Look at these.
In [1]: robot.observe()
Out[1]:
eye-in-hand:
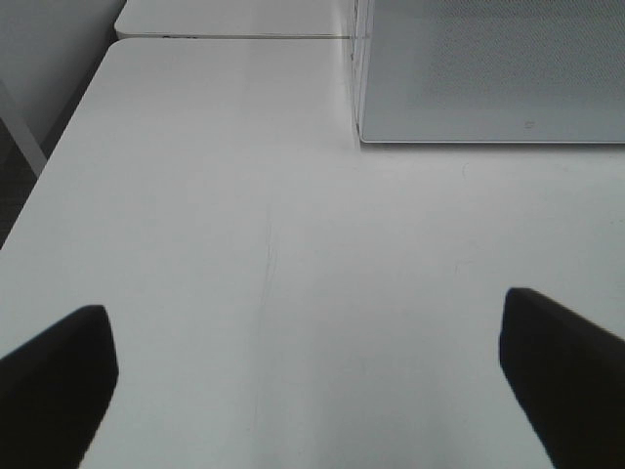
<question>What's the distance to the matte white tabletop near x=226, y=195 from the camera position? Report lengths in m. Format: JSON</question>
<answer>{"estimate_m": 0.503}</answer>
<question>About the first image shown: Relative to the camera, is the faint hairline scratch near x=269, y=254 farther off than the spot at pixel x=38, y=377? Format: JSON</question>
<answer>{"estimate": true}</answer>
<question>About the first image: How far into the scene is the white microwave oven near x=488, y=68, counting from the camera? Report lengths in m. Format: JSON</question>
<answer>{"estimate_m": 0.458}</answer>
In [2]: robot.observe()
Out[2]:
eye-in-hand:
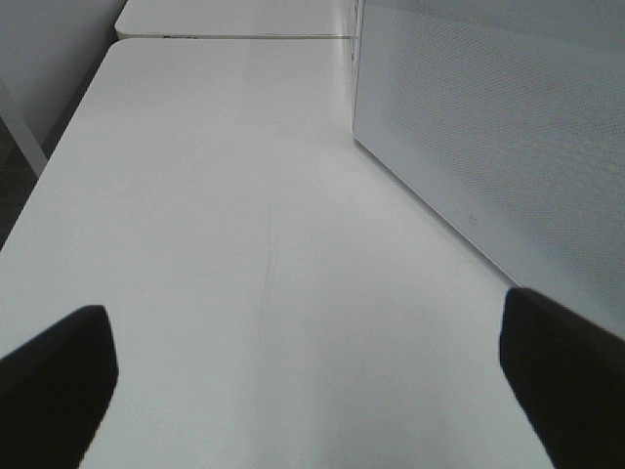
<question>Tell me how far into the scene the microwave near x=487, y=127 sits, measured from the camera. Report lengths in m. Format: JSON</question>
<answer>{"estimate_m": 0.368}</answer>
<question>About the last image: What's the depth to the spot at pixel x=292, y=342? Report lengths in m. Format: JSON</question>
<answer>{"estimate_m": 0.385}</answer>
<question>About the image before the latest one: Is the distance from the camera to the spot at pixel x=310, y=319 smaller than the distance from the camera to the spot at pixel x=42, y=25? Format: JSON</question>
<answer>{"estimate": true}</answer>
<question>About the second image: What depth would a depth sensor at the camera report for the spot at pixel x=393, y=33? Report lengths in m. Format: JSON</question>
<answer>{"estimate_m": 0.421}</answer>
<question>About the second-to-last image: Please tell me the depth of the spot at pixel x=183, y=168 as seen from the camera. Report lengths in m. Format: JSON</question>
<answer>{"estimate_m": 0.532}</answer>
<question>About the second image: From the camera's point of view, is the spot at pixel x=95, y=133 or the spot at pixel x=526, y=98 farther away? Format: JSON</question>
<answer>{"estimate": "spot at pixel x=95, y=133"}</answer>
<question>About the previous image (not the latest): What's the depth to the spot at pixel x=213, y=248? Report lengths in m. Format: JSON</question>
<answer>{"estimate_m": 0.459}</answer>
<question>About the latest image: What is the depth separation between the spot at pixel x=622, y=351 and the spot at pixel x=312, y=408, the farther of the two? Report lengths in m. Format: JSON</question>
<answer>{"estimate_m": 0.262}</answer>
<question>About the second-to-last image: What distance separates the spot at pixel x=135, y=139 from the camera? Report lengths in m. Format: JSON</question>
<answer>{"estimate_m": 0.567}</answer>
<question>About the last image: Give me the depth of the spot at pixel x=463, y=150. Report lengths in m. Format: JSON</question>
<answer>{"estimate_m": 0.402}</answer>
